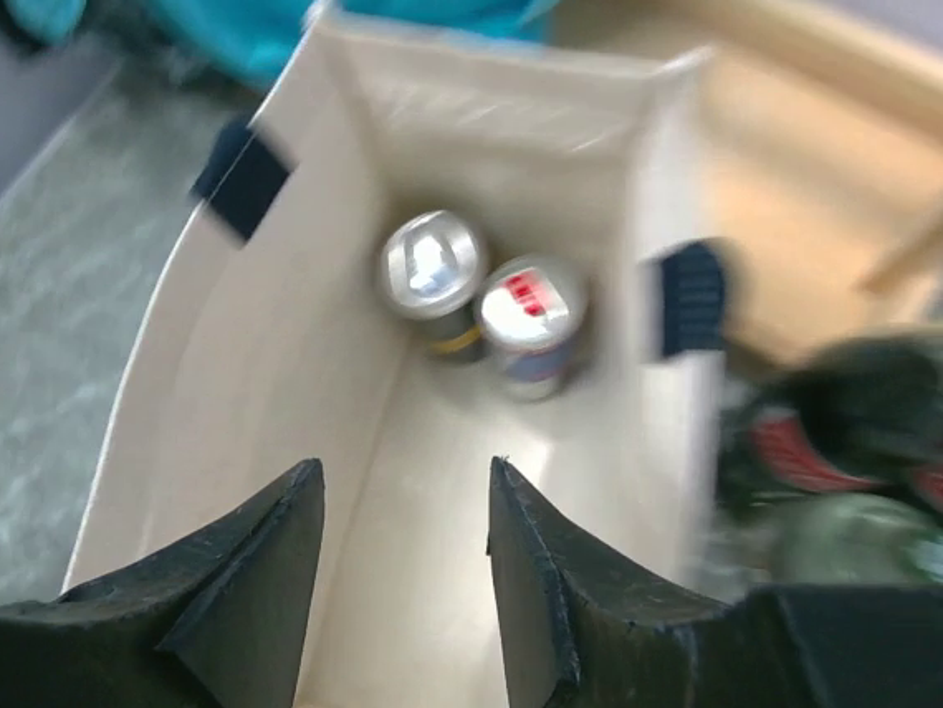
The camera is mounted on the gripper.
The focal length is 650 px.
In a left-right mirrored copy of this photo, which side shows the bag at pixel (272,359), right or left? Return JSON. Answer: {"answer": "right"}
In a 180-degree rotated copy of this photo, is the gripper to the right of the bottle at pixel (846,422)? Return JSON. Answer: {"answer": "yes"}
